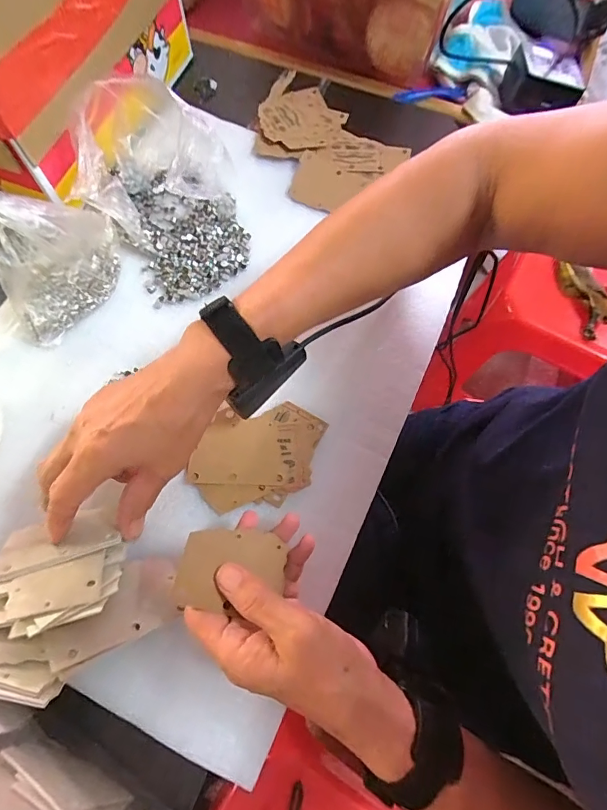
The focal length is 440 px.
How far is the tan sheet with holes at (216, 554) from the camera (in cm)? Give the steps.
Edges: (176, 570), (284, 570)
Actual span ≈ 7.1 cm
Span in pixels = 284 - 176 = 108 px
Distance from the camera = focal length * actual span / span in pixels = 440 * 7.1 / 108 = 28.9 cm
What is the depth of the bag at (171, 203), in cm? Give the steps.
Edges: (88, 91), (236, 275)
Actual span ≈ 21.3 cm
Span in pixels = sqrt((236 - 88)^2 + (275 - 91)^2) = 236 px
Distance from the camera = focal length * actual span / span in pixels = 440 * 21.3 / 236 = 39.7 cm
